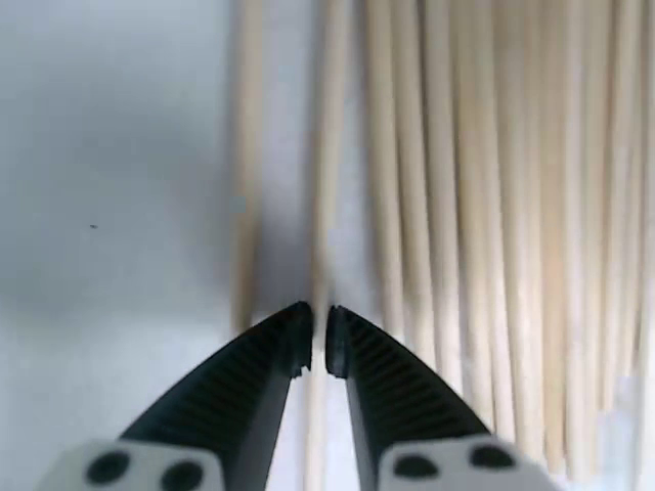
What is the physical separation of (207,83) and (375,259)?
0.067 m

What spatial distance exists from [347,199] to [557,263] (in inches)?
2.68

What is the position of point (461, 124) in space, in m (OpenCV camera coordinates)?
(0.035, -0.034, 0.129)

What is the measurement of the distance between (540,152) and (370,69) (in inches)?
2.22

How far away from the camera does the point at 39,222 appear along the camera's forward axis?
4.77 inches

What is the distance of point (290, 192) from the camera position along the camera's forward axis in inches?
5.25

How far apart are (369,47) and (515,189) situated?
0.191 feet

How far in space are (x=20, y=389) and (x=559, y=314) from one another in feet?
0.538

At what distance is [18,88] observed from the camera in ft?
0.365

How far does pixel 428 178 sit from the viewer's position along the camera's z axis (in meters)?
0.133

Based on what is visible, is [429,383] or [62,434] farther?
[62,434]

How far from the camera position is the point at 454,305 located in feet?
0.465

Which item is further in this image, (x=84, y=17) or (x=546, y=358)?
(x=546, y=358)

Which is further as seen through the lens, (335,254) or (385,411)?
(335,254)

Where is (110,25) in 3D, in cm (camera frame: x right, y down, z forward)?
(-5.4, -5.3, 11.1)

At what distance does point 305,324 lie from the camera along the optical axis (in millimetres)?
127

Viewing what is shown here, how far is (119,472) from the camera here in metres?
0.073

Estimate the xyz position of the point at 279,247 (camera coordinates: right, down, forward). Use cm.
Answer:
(-1.7, 0.0, 13.7)

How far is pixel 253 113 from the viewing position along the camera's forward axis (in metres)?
0.122

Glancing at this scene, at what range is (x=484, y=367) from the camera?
0.148m

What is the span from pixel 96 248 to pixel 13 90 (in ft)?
0.140
